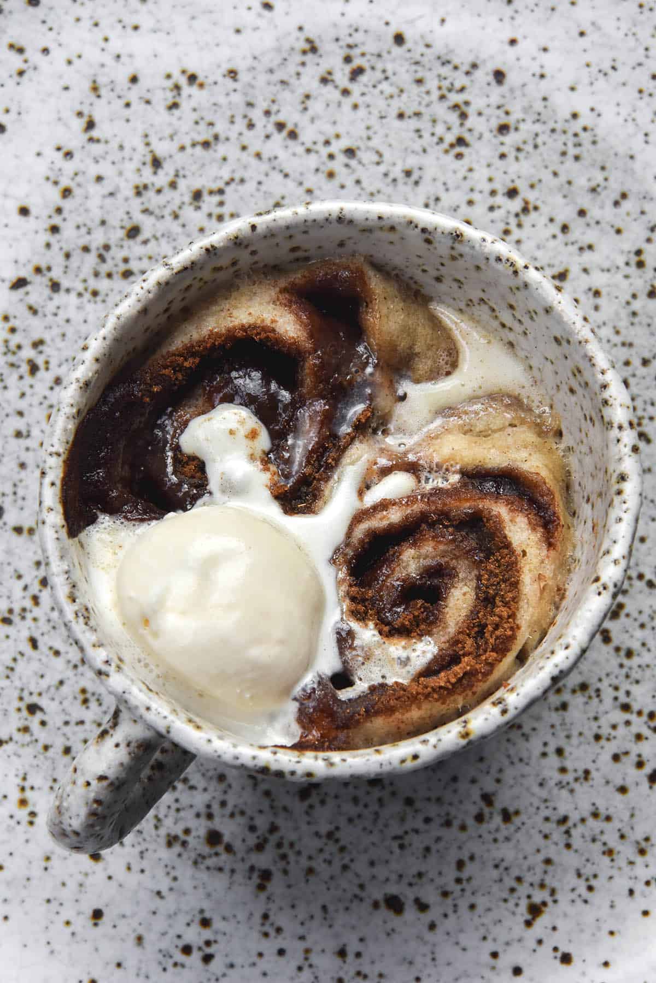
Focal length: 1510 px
(1) Width of the mug rim please. Use a full sentence.
Solution: The real-world width of the mug rim is close to 9.3 centimeters.
(2) I need the width of the ceramic mug seen at (457, 285). Use a full sentence.
Solution: Side to side, the width of the ceramic mug seen at (457, 285) is about 9.3 centimeters.
(3) Is the scoop of vanilla ice cream small enough across to fit a 7.4 centimeters opening? Yes or no?
Solution: yes
(4) From this photo, how wide is the dessert in mug seen at (322, 508)? Use a full sentence.
Solution: From the image, the width of the dessert in mug seen at (322, 508) is estimated at 8.3 centimeters.
(5) Looking at this photo, what's the depth of the ceramic mug seen at (457, 285)? Use a full sentence.
Solution: The ceramic mug seen at (457, 285) is at a depth of 26.0 centimeters.
(6) What is the length of the cinnamon scroll seen at (264, 369) at its widest or tallest, whichever is longer? Use a full sentence.
Solution: At full length, the cinnamon scroll seen at (264, 369) measures close to 6.8 centimeters.
(7) Estimate depth: the scoop of vanilla ice cream. Use a full sentence.
Solution: The range from the camera to the scoop of vanilla ice cream is 24.3 centimeters.
